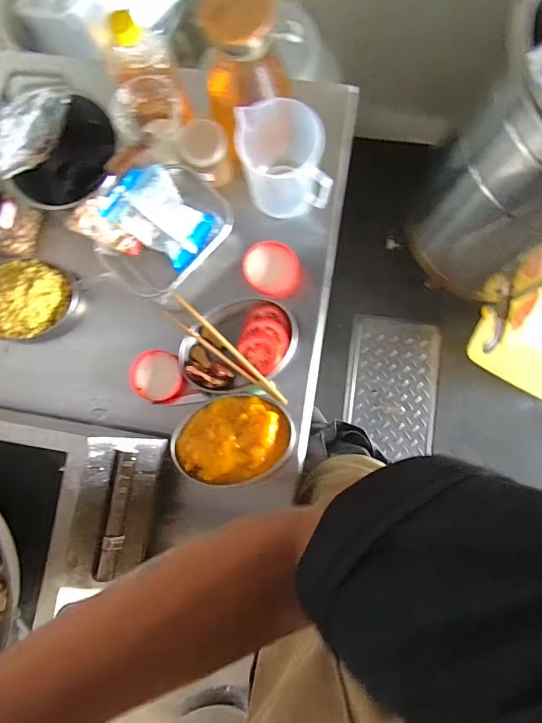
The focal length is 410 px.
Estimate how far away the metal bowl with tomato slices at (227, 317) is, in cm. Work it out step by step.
Edge pixels: (175, 294), (281, 369)
True size ≈ 20.2 cm
Size in pixels = sqrt((281 - 175)^2 + (369 - 294)^2) = 130 px
Distance from the camera = focal length * true size / size in pixels = 410 * 20.2 / 130 = 63.7 cm
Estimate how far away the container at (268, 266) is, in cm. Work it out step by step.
Edge pixels: (242, 269), (301, 269)
True size ≈ 9.4 cm
Size in pixels = 301 - 242 = 59 px
Distance from the camera = focal length * true size / size in pixels = 410 * 9.4 / 59 = 65.3 cm
